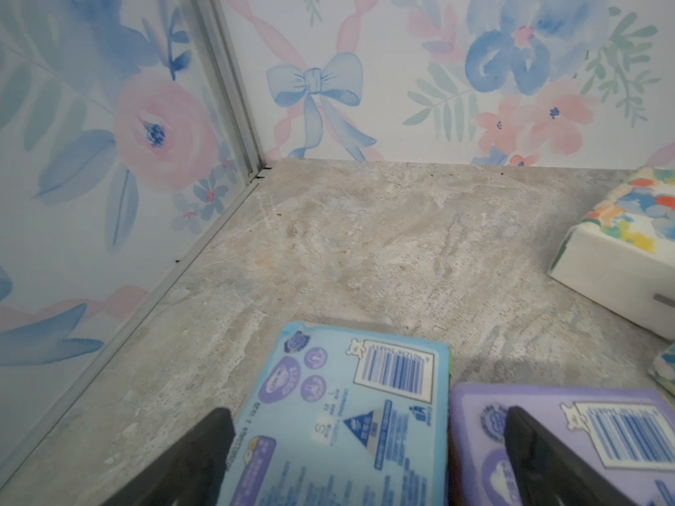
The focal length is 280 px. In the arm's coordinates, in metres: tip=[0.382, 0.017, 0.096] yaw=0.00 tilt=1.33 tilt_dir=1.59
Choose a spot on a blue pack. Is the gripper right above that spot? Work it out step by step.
Blue pack: at (321, 437)
Where the gripper would land: (373, 449)
Gap right in the picture ≈ -0.022 m
Gap up in the picture ≈ 0.004 m
Picture right, in the arm's axes = (cos(yaw), sin(yaw)) = (cos(0.00), sin(0.00)) = (1.000, 0.000)
Picture up, in the arm's axes = (-sin(yaw), cos(yaw)) = (0.000, 1.000)
Move = gap right × picture right + gap up × picture up = -0.022 × (1.000, 0.000) + 0.004 × (0.000, 1.000) = (-0.022, 0.004) m
Target = tip + move = (0.382, 0.017) + (-0.022, 0.004) = (0.360, 0.021) m
Distance to move = √((-0.022)² + 0.004²) = 0.022 m
Lined up (within 0.02 m)? 0.022 ≥ 0.02, so no
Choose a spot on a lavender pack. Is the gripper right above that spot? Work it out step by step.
Lavender pack: at (618, 420)
Where the gripper would land: (373, 449)
Gap right in the picture ≈ 0.103 m
Gap up in the picture ≈ 0.009 m
Picture right, in the arm's axes = (cos(yaw), sin(yaw)) = (cos(0.00), sin(0.00)) = (1.000, 0.000)
Picture up, in the arm's axes = (-sin(yaw), cos(yaw)) = (0.000, 1.000)
Move = gap right × picture right + gap up × picture up = 0.103 × (1.000, 0.000) + 0.009 × (0.000, 1.000) = (0.103, 0.009) m
Target = tip + move = (0.382, 0.017) + (0.103, 0.009) = (0.485, 0.026) m
Distance to move = √(0.103² + 0.009²) = 0.103 m
Lined up (within 0.02 m)? 0.103 ≥ 0.02, so no
